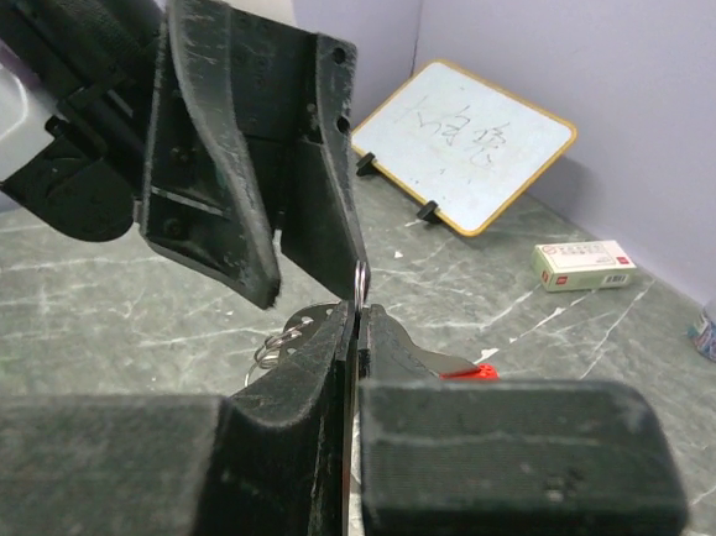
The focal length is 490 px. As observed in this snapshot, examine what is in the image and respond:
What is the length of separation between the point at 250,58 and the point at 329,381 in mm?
165

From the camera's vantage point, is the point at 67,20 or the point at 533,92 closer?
the point at 67,20

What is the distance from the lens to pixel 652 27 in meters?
0.55

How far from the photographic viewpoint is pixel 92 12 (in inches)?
8.90

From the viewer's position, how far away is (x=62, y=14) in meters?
0.22

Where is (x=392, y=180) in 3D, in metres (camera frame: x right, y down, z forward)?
(0.055, -0.137, 0.761)

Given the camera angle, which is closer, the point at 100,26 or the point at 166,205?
the point at 166,205

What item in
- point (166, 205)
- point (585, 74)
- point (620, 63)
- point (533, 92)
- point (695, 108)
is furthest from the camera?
point (533, 92)

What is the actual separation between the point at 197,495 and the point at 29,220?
73.0 cm

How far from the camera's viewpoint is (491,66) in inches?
30.11

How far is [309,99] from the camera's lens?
0.708ft

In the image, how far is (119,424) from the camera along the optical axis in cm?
3.3

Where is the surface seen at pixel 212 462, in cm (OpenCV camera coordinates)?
(-1.0, 1.3, 3.2)

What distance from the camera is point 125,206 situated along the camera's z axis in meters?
0.28

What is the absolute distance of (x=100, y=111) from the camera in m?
0.25

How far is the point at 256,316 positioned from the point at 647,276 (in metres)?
0.51

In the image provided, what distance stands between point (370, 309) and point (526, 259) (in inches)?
21.59

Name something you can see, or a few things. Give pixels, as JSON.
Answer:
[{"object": "top ring", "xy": [361, 284]}]
